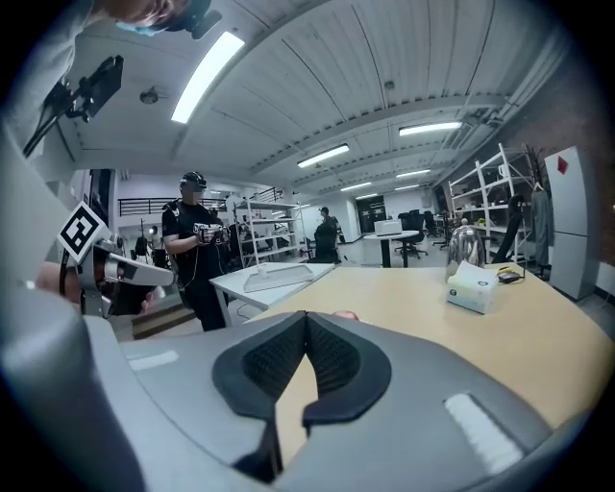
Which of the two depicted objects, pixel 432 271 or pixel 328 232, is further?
pixel 328 232

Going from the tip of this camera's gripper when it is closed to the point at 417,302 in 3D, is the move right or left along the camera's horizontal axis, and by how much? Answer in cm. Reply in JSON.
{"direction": "right", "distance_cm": 35.1}

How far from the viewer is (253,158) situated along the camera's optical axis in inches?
117.37

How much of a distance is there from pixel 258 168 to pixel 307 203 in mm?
2942

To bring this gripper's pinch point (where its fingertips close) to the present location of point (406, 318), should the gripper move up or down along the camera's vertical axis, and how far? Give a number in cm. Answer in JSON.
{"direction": "down", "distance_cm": 15.4}

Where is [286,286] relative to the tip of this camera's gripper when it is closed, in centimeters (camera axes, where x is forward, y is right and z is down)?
(59.7, -10.1, 17.2)

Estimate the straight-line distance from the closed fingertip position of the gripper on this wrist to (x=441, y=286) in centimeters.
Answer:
59.0

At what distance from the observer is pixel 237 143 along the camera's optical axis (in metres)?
2.320

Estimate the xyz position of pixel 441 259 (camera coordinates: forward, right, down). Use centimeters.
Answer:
(248.2, 286.1, 39.2)

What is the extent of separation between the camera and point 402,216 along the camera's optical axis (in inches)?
145.79

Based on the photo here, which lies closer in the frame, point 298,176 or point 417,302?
point 417,302

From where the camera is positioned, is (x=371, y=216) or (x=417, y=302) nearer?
(x=417, y=302)

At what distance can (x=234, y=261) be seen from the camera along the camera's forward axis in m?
3.581

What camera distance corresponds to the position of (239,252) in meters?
3.444

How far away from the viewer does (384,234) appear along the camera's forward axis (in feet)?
7.675

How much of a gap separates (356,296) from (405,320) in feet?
0.684

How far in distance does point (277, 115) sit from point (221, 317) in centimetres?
274.5

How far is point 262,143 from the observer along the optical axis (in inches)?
99.15

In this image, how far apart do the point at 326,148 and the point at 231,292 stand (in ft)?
11.419

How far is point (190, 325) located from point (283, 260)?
9.666 feet

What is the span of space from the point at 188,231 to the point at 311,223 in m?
5.343

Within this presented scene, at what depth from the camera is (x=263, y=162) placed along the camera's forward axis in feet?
10.640

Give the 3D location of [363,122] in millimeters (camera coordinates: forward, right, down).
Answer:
(1972, 932, -2020)

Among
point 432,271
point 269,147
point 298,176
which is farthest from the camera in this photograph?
point 298,176

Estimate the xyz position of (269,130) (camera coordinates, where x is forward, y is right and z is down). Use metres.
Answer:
(2.151, -0.686, -1.963)

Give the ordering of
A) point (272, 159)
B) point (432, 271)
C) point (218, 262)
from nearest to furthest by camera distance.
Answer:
1. point (432, 271)
2. point (218, 262)
3. point (272, 159)

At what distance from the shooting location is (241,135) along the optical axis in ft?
6.996
